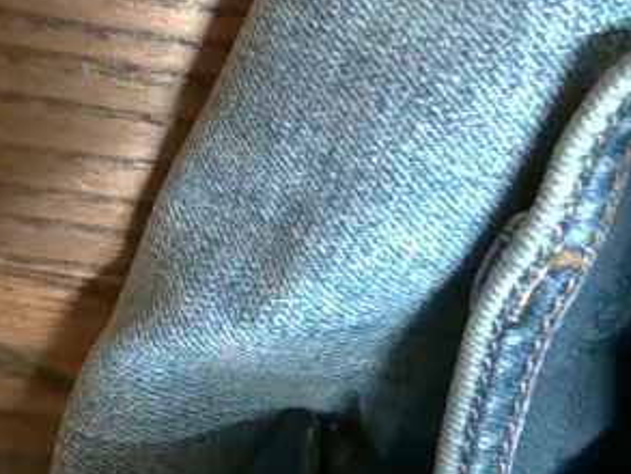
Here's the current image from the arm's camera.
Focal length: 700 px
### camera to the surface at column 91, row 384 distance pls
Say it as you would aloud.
Eight centimetres

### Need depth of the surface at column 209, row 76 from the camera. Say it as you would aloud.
Eight centimetres

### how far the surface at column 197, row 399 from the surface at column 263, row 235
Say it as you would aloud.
Two centimetres

